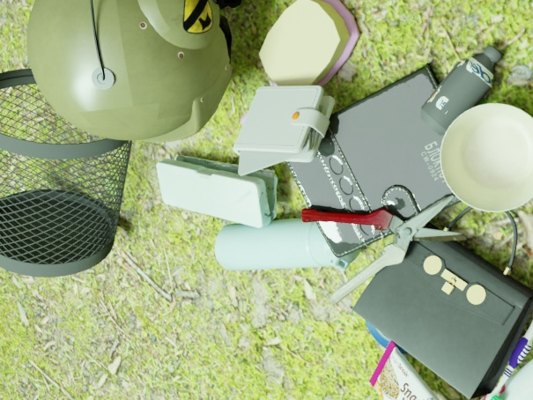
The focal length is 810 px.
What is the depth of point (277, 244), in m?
1.030
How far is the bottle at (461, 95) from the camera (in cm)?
88.6
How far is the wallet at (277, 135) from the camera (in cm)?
94.6
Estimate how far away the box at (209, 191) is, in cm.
109.6
